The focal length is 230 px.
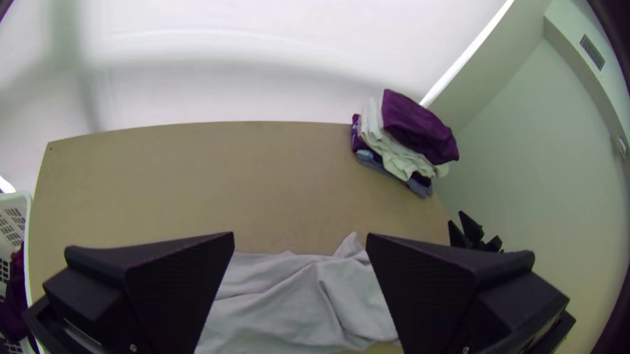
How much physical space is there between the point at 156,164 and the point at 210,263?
1.401ft

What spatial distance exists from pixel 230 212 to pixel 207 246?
360 mm

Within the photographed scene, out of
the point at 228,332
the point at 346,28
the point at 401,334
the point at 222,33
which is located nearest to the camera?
the point at 401,334

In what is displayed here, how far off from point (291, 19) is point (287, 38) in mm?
54

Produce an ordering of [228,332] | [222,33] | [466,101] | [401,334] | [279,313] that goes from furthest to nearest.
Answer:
[466,101] → [222,33] → [279,313] → [228,332] → [401,334]

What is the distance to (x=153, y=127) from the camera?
0.45m

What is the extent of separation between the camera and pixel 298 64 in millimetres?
562

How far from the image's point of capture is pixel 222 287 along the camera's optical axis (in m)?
0.32

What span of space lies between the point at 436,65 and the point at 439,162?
0.47 metres

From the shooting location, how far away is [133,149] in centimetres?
40.0

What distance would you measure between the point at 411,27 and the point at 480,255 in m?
0.77

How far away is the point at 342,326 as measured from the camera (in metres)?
0.33

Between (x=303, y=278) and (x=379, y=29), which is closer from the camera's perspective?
(x=303, y=278)

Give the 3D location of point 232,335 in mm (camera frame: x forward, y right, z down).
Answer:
(271, -99, 232)

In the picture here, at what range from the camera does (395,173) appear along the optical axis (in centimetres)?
65.9

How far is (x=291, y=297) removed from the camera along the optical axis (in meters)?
0.34

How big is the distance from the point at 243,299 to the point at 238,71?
0.51m

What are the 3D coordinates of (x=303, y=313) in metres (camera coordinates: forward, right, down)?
(0.331, 0.007, 0.220)

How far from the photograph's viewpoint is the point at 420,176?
0.68m

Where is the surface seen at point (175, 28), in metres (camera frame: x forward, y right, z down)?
(0.341, -0.259, -0.321)

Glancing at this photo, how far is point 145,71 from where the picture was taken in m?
0.39

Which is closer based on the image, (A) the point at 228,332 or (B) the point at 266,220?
(A) the point at 228,332

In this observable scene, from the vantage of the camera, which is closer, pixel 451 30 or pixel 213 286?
pixel 213 286
